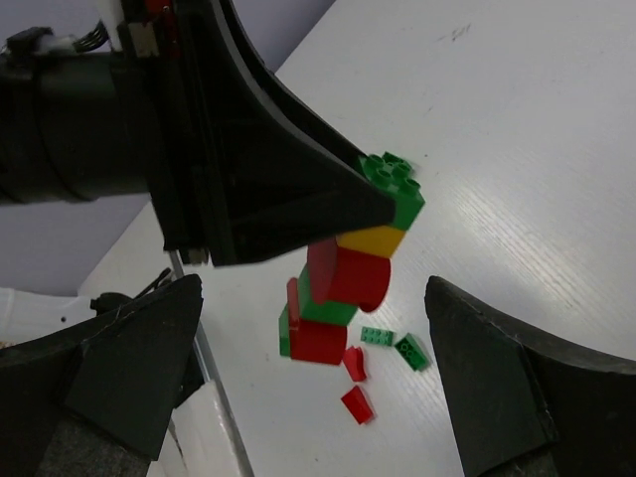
Operator: With two side-by-side cameras at this spot, which would have the smaller pixel offset between views: the red lego at pixel (x=345, y=275) or the green brick at pixel (x=407, y=347)?
(a) the red lego (b) the green brick
Robot: (b)
Operator: Would a camera move just long enough to touch the green brick at pixel (x=407, y=347) be too short to touch the yellow brick at pixel (x=379, y=240)?
(a) no (b) yes
Robot: (a)
